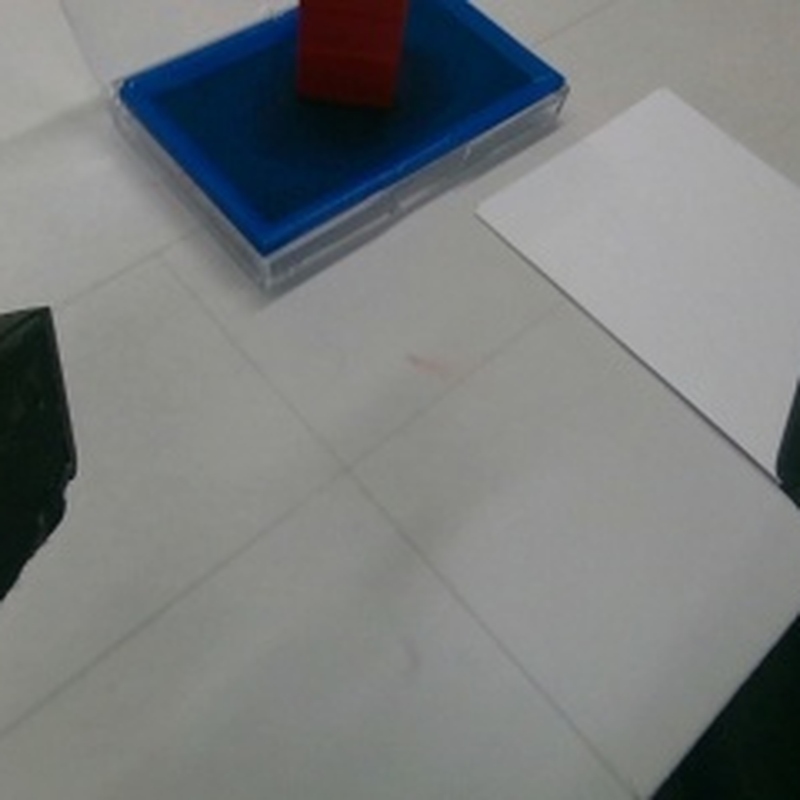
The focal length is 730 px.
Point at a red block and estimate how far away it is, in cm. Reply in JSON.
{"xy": [351, 48], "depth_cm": 22.9}
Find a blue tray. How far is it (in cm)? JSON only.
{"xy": [248, 145], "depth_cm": 23.0}
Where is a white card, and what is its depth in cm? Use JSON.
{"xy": [705, 275], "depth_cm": 24.2}
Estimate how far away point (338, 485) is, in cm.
19.5
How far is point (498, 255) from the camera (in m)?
0.237
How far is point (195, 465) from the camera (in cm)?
19.4
